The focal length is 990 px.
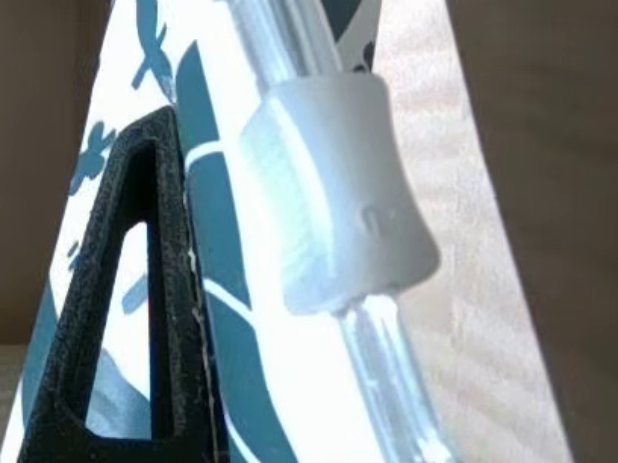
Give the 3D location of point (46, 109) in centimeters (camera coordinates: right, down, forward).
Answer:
(-10.5, -4.9, 38.4)

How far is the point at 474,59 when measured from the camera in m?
0.199

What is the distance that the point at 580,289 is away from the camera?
0.181 meters

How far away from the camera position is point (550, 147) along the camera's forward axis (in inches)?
7.27

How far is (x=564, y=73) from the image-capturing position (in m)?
0.181

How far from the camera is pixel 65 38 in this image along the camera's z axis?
0.385 meters

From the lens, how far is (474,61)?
19.9 cm

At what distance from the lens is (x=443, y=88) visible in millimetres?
206

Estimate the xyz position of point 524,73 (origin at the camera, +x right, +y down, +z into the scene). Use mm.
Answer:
(38, -29, 189)

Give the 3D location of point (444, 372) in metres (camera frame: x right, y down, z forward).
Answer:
(0.026, 0.028, 0.211)

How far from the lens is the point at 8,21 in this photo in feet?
1.219

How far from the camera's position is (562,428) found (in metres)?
0.187
